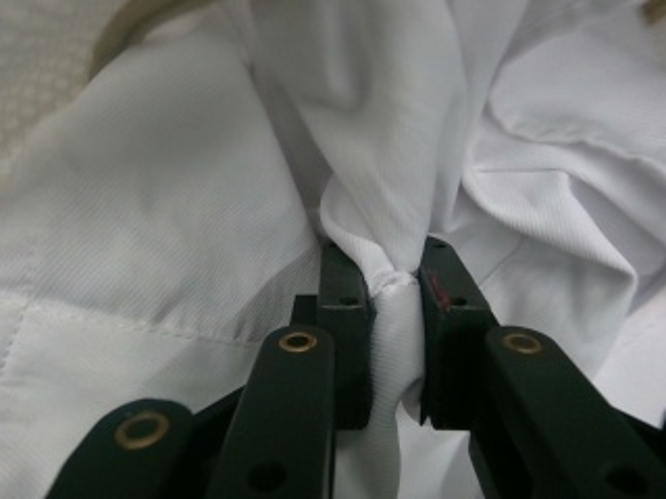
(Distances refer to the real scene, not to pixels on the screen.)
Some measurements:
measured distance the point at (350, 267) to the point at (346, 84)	1.4 inches
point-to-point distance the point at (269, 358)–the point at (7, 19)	5.0 inches
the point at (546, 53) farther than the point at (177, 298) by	1.4 inches
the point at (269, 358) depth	2.6 inches
